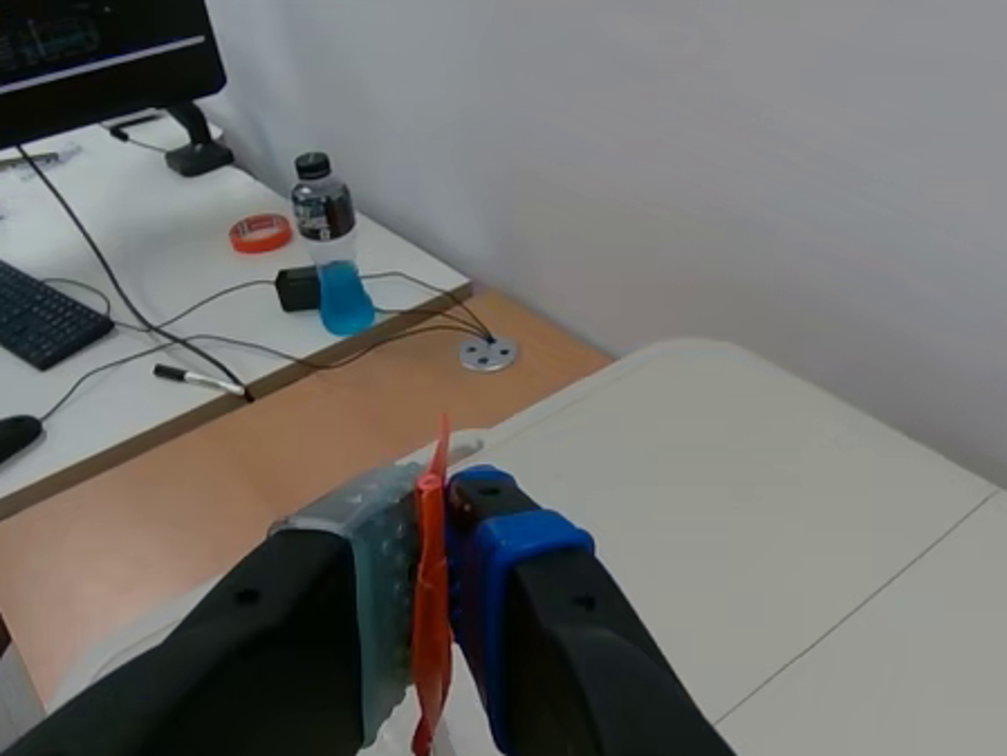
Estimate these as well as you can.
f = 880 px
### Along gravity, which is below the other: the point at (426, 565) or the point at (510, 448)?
point at (510, 448)

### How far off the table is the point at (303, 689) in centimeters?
33.3

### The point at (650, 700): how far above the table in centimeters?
34.5

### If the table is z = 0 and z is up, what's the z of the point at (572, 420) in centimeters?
0.0

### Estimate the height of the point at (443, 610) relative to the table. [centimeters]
31.3

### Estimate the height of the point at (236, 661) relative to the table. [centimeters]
34.5

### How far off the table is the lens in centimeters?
40.9

